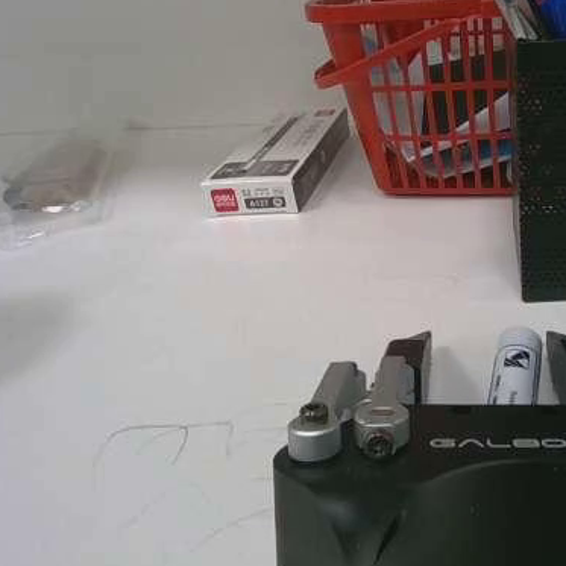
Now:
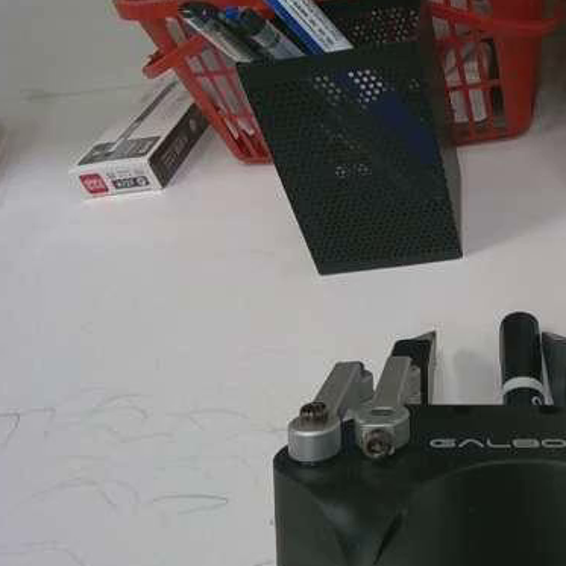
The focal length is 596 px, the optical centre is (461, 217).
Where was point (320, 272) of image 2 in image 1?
[526, 299]
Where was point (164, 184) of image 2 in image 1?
[300, 208]
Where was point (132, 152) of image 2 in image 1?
[271, 171]
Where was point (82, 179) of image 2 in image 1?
[213, 195]
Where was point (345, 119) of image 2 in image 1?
out of view
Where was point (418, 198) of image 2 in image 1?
out of view
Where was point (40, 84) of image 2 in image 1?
[138, 115]
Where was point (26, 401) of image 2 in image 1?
[190, 413]
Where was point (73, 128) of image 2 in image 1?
[177, 155]
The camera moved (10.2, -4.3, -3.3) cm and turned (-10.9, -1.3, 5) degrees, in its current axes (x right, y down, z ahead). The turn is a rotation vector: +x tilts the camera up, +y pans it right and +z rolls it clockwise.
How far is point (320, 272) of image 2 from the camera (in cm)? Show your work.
Same point in image 1: (526, 299)
Lens distortion: small
Without the rotation = (526, 299) rotated by (10.9, 1.3, -5) degrees = (541, 179)
Shift in x = 541 − 320 = 221 px
Pixels from centre = 541 − 461 = 80 px
Depth = (focal length × move right − pixels from centre × move ahead) / shift = (596 × 10.2 − 80 × (-3.3)) / 221 = (6079.2 − (-264)) / 221 = 6343.2 / 221 = 28.7 cm
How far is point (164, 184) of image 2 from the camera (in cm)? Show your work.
Same point in image 1: (300, 208)
Lens distortion: small
Without the rotation = (300, 208) rotated by (10.9, 1.3, -5) degrees = (306, 107)
Shift in x = 306 − 164 = 142 px
Pixels from centre = 306 − 461 = -155 px
Depth = (focal length × move right − pixels from centre × move ahead) / shift = (596 × 10.2 − (-155) × (-3.3)) / 142 = (6079.2 − 511.5) / 142 = 5567.7 / 142 = 39.2 cm
